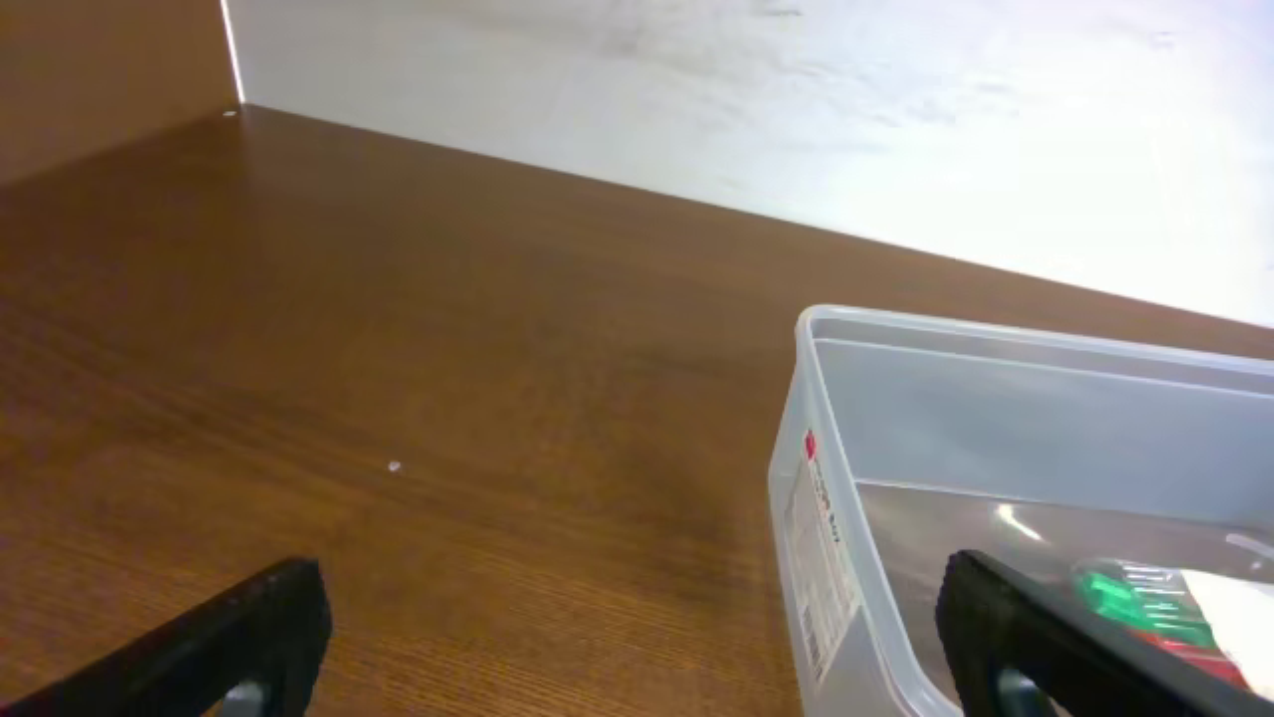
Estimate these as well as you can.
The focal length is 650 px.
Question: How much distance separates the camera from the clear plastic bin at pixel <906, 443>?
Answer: 32.9 cm.

